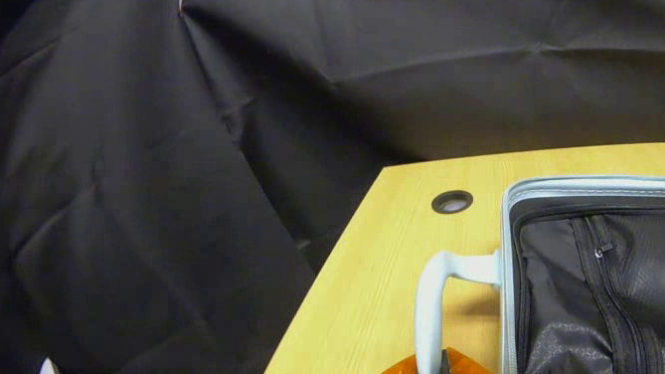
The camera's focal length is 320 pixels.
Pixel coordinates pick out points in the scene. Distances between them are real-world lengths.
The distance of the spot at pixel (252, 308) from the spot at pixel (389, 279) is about 37.5 centimetres.
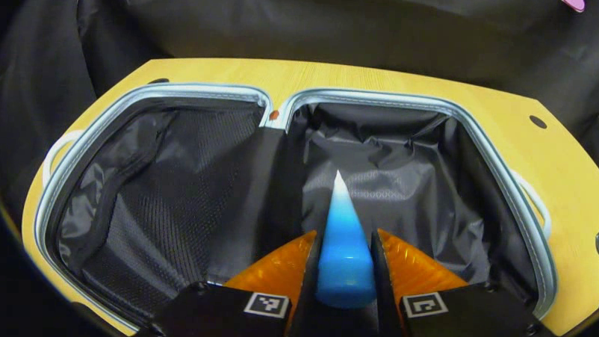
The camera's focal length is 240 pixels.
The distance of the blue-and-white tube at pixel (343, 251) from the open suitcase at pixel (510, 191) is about 15.3 centimetres.
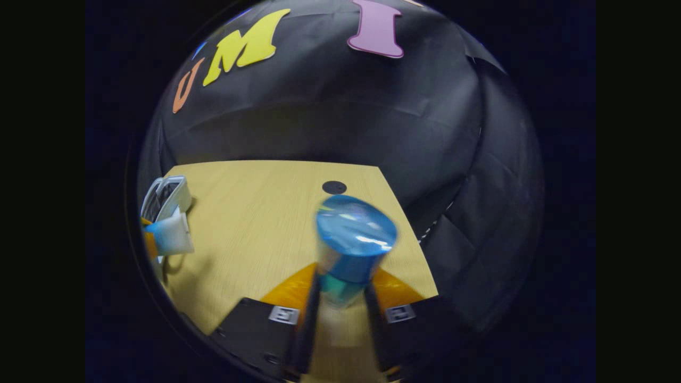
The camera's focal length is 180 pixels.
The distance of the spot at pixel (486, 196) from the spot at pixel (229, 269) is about 80.2 centimetres.
